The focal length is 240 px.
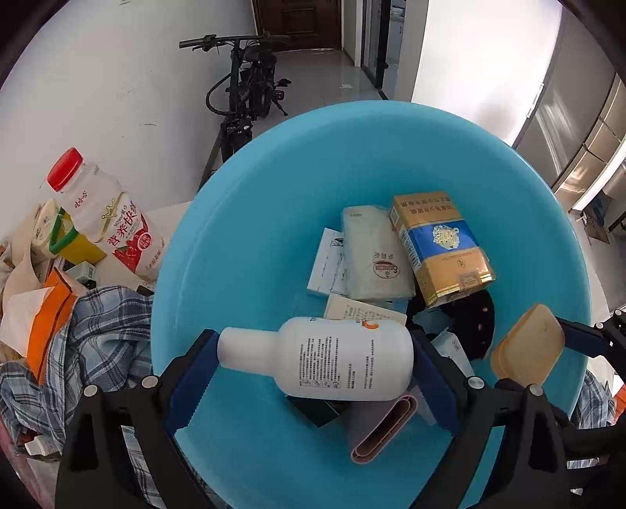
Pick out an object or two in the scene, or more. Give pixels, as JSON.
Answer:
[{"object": "bicycle", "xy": [247, 90]}, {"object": "tan plastic lid", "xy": [526, 345]}, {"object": "orange tissue box", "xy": [43, 321]}, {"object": "yellow carton", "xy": [78, 247]}, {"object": "red-capped drink bottle", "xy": [104, 217]}, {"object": "plaid cloth", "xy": [94, 341]}]

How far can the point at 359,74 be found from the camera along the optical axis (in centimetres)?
201.3

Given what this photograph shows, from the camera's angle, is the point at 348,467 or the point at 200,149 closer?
the point at 348,467

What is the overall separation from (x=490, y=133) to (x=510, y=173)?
34 mm

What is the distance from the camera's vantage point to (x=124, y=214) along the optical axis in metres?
0.175

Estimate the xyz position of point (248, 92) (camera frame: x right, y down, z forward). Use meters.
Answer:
(-0.357, -0.958, 1.051)

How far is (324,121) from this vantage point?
0.134 m

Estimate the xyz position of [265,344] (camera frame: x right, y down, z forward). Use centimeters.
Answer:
(-2.1, 3.4, 9.8)

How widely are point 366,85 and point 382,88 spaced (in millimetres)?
204

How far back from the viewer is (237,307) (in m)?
0.150

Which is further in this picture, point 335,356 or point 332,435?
point 332,435

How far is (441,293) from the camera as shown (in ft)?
0.430

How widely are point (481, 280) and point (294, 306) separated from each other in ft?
0.492

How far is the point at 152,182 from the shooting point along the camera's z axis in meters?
0.797

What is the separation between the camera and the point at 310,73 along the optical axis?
2.047 meters

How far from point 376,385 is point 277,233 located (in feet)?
0.388

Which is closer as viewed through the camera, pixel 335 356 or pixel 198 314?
pixel 335 356

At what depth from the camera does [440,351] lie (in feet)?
0.527
